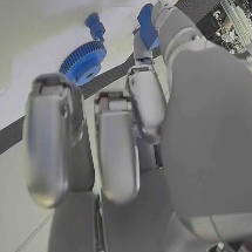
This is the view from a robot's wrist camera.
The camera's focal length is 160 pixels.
- How far back from the lens is the surface at (108, 60)? Spell it out.
- Twenty-eight centimetres
- What distance separates the surface at (89, 45) from the camera? Spell it out.
- Eighteen centimetres
- Along the viewing direction, how far away is the surface at (40, 30)? Spell it out.
- Eleven centimetres
- Please verify whether the lens is less than 64 centimetres from the surface at (129, 45).
- Yep
- Which one is more distant from the lens: the surface at (42, 34) or the surface at (134, 29)?
- The surface at (134, 29)
- In this picture, how far from the camera is the surface at (45, 37)? Spell it out.
- Twelve centimetres
- How far is it from the surface at (40, 30) over to the surface at (129, 45)? Spell it out.
- Twenty centimetres
